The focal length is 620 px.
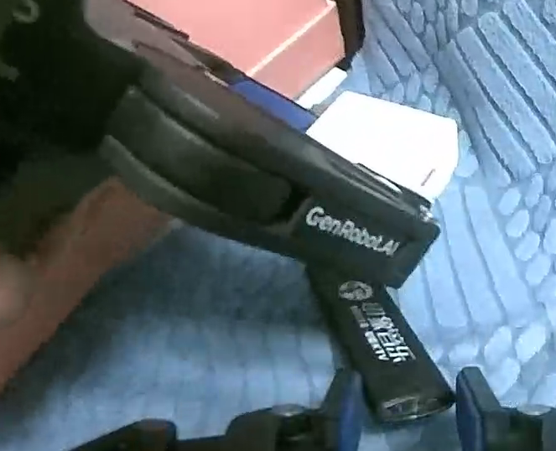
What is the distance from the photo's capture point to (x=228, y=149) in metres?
0.12

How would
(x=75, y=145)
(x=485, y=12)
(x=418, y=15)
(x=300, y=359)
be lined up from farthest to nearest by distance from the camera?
(x=418, y=15), (x=485, y=12), (x=300, y=359), (x=75, y=145)

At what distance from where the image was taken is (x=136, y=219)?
0.865ft

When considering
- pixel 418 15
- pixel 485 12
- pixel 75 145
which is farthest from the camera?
pixel 418 15

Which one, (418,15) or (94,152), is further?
(418,15)

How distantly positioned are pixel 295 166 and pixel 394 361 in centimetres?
5.5

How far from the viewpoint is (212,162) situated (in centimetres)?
12.2

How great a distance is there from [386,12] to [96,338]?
21.4 cm

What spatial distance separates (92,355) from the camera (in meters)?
0.26

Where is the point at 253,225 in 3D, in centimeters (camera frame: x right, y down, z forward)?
(-0.5, 0.0, 13.5)

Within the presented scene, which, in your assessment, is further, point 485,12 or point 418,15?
point 418,15

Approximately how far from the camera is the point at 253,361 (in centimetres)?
24.5

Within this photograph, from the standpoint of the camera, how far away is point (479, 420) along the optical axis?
0.324 ft

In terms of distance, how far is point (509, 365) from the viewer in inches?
8.55

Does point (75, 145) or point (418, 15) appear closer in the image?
point (75, 145)

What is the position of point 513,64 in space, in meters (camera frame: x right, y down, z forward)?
(0.108, -0.076, 0.268)

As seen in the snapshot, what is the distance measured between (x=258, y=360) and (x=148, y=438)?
0.526ft

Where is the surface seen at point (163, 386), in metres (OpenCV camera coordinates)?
(-0.049, 0.065, 0.249)

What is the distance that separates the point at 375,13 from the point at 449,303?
16.2 cm

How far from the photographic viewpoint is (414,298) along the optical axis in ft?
0.81

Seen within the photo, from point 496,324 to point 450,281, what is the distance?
0.03m

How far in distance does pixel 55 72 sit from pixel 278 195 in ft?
0.18

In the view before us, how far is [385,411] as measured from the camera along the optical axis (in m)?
0.14
